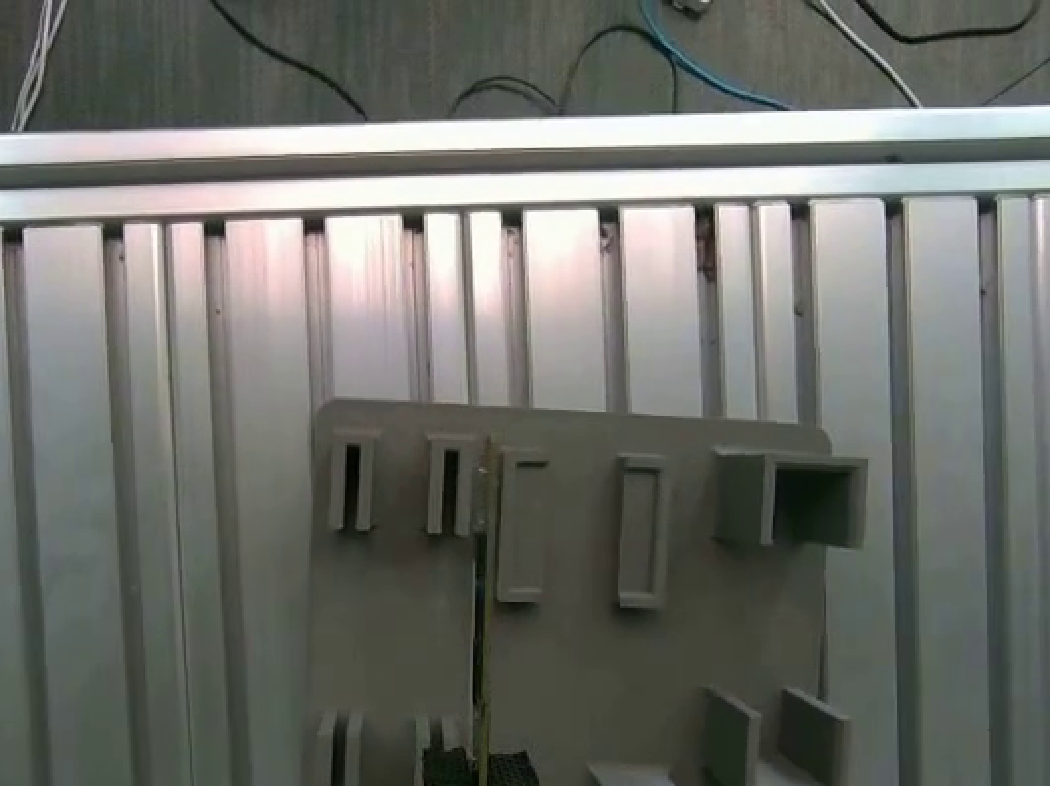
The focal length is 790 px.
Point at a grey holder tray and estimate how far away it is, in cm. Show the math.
Location: (658, 624)
Opposite edges: (311, 622), (818, 638)
Apparent size = √((818 - 311)² + (638 - 622)²) = 507 px
Actual size ≈ 20.3 cm
Distance from the camera = focal length × actual size / apparent size = 790 × 20.3 / 507 = 31.6 cm
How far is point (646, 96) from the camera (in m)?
1.140
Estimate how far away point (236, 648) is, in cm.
31.6
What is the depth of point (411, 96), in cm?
112.6
